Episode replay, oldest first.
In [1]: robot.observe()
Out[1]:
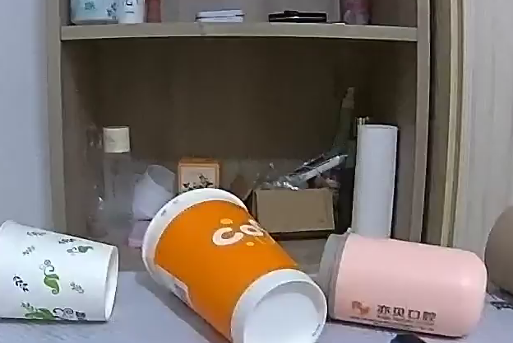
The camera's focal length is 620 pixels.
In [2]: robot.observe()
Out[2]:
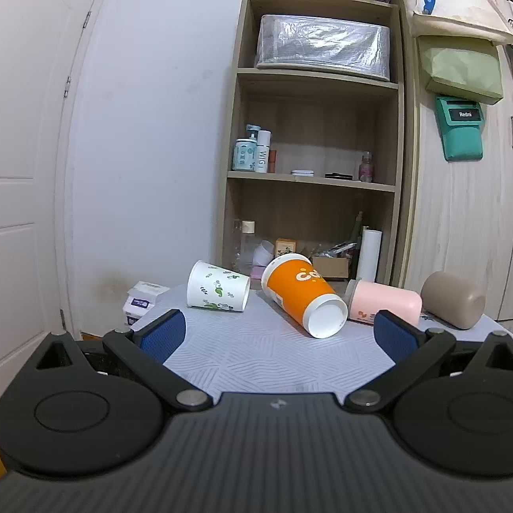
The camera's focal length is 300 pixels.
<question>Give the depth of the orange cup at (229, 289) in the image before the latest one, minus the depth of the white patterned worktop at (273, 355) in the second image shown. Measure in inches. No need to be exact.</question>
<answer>2 in</answer>
